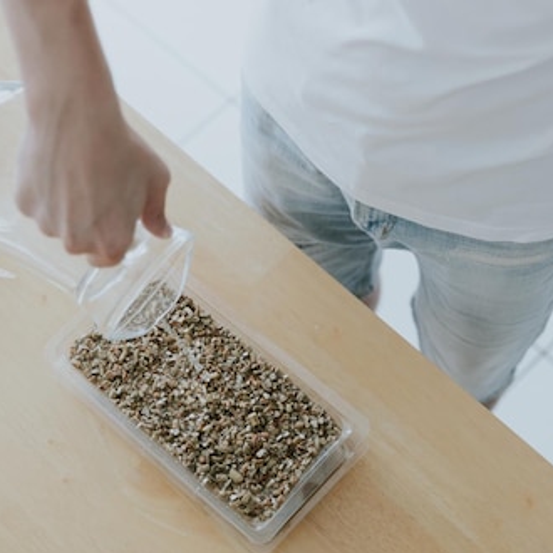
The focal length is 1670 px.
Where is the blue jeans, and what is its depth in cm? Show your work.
Location: (453, 265)
Endpoints: (245, 161), (540, 332)
Apparent size = √((540 - 245)² + (332 - 161)²) = 341 px
Actual size ≈ 34.8 cm
Distance from the camera = focal length × actual size / apparent size = 1670 × 34.8 / 341 = 170.4 cm
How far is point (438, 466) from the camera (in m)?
1.597
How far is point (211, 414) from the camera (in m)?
1.601
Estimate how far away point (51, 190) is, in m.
1.340
